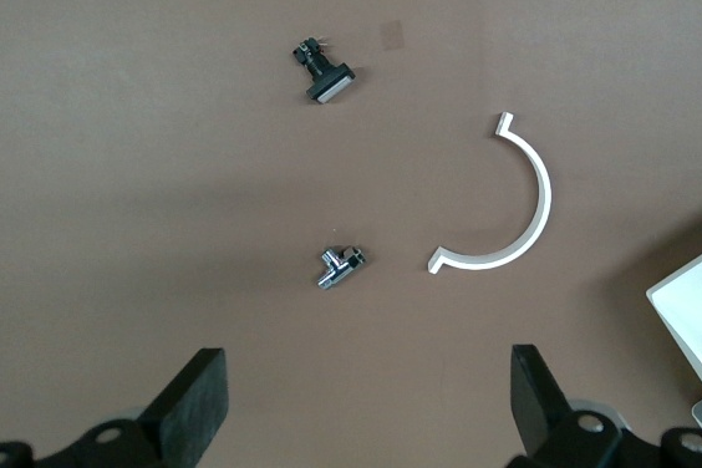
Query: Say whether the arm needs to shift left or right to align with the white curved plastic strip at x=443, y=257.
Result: right
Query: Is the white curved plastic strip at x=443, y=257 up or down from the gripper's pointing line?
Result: down
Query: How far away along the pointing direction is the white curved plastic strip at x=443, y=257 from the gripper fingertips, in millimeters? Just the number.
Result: 364
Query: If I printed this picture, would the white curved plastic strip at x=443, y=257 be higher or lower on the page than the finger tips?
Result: higher
